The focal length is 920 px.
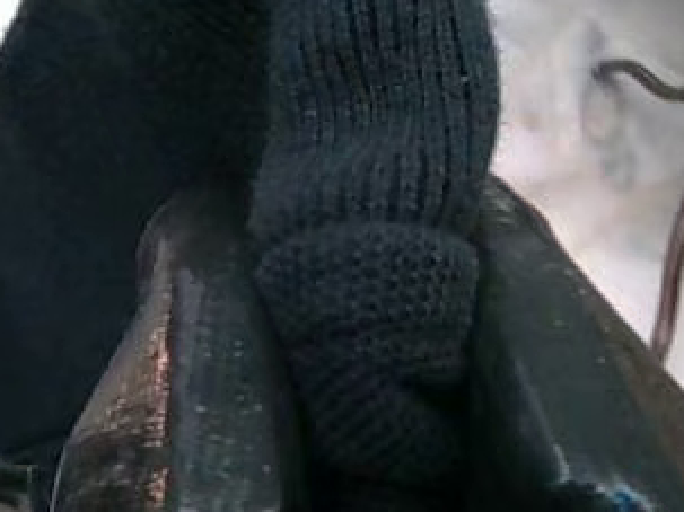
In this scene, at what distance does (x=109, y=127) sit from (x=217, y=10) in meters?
0.024

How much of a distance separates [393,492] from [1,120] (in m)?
0.069

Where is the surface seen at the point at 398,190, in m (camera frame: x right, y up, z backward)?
(0.004, 0.005, -0.067)

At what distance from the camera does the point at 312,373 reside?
0.210ft

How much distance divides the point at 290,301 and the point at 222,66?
29 mm

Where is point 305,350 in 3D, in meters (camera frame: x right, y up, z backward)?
(-0.003, -0.007, -0.065)

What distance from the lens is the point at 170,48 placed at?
0.278 ft

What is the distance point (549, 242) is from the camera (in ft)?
0.256

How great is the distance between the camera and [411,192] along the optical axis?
6.7 cm

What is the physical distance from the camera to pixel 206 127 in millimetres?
91

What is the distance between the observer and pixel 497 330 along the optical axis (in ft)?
0.216

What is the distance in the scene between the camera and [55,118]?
0.331 feet

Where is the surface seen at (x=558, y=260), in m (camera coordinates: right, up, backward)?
(0.017, 0.000, -0.075)

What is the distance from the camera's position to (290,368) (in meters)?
0.064

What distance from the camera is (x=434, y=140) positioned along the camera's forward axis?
0.069 m
